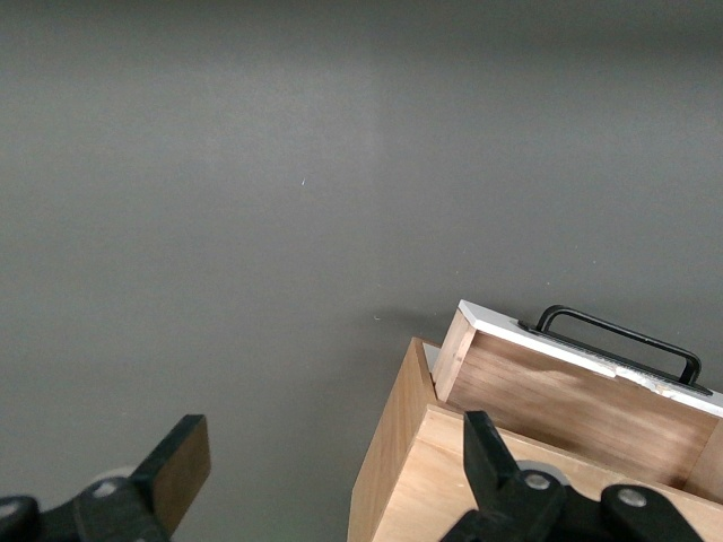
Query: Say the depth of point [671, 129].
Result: Roughly 537 mm.
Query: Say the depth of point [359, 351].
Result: Roughly 608 mm.
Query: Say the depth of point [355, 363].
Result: Roughly 612 mm.
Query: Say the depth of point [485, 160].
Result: Roughly 553 mm.
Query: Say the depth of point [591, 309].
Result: Roughly 586 mm.
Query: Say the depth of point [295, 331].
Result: Roughly 606 mm.
